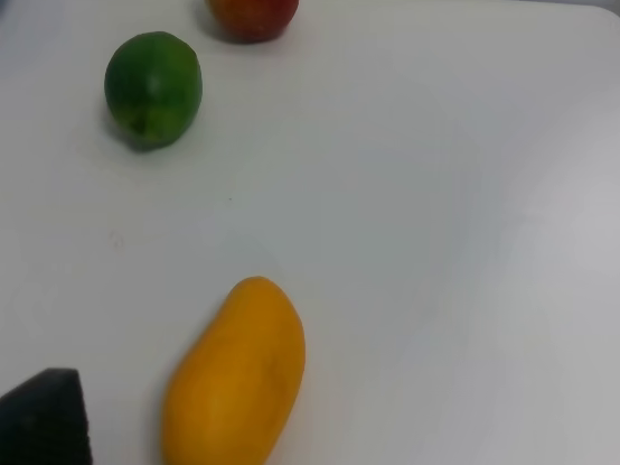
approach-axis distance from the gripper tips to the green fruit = 36.0 cm
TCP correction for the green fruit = left 12.7 cm; up 0.2 cm
